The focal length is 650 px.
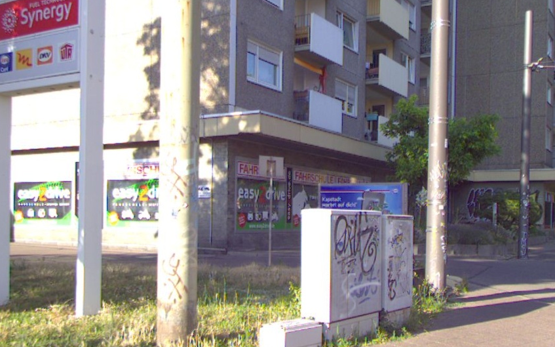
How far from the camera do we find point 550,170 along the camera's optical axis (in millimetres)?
38643

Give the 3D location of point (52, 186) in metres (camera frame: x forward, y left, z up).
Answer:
(24.69, 8.59, -0.48)

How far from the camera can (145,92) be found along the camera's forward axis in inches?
880

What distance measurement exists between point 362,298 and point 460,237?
15.9m

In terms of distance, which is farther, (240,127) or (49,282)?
(240,127)

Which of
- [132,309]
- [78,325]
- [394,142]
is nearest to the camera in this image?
[78,325]

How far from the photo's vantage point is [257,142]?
72.0ft

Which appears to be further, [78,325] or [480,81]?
[480,81]

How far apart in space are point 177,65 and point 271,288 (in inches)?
175

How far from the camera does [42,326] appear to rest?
249 inches

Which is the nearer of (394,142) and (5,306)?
(5,306)

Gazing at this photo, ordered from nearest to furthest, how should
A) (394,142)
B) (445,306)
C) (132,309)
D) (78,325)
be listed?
(78,325), (132,309), (445,306), (394,142)

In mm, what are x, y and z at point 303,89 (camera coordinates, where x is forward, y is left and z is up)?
(24145, -950, 2935)

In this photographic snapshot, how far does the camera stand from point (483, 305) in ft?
32.5

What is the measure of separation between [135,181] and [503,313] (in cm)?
1563

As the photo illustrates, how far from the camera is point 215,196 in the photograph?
67.6 feet

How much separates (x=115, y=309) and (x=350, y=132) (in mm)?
18148

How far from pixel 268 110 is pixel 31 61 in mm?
12152

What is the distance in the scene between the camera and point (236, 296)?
8859mm

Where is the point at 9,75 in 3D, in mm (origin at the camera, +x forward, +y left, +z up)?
(8089, 3317, 1162)

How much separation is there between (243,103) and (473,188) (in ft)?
79.8

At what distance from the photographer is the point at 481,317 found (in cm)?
876

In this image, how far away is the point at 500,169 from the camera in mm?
40075
